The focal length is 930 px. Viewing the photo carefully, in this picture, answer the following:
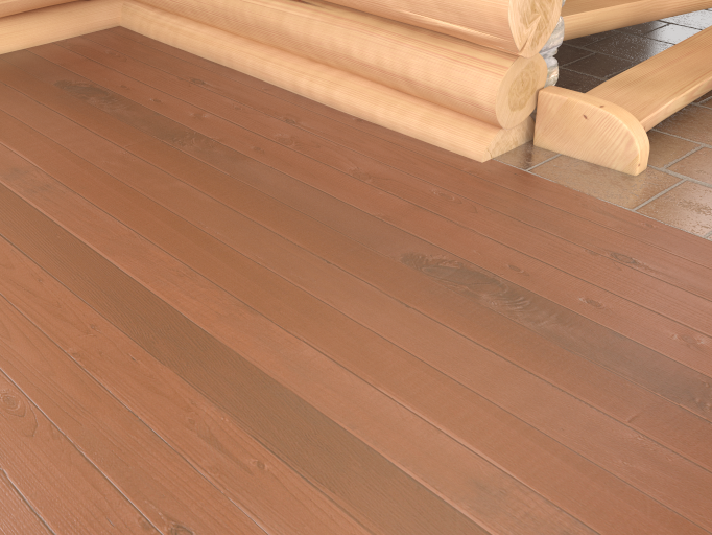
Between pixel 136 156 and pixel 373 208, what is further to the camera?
pixel 136 156

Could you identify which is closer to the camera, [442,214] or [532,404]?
[532,404]

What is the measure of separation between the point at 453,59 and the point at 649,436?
2.10 metres

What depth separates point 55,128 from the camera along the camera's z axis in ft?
14.7

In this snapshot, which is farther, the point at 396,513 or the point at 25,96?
the point at 25,96

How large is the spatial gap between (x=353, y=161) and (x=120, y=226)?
1107 mm

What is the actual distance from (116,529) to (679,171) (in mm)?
2858

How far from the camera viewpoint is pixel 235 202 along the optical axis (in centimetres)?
381

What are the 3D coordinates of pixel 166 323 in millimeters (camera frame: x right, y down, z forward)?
(-628, 185, 3056)

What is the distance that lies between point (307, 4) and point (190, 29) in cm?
102

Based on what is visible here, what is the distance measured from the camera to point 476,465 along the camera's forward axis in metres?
2.51

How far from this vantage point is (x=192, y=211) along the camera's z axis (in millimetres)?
3735

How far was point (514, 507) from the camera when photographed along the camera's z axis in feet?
7.82

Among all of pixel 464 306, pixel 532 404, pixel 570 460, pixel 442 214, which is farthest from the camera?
pixel 442 214

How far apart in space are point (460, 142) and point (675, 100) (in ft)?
3.30

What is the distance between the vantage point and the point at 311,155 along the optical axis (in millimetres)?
4210

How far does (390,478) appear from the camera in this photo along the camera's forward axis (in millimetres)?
2463

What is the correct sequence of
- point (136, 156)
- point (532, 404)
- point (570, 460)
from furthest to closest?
point (136, 156), point (532, 404), point (570, 460)

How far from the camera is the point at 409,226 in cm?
364

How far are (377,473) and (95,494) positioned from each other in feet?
2.41

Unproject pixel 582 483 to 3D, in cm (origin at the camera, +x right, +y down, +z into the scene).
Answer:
(58, 55, 246)

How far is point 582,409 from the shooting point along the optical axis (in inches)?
107

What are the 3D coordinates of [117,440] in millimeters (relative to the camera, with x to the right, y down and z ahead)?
(-663, 479, 2570)
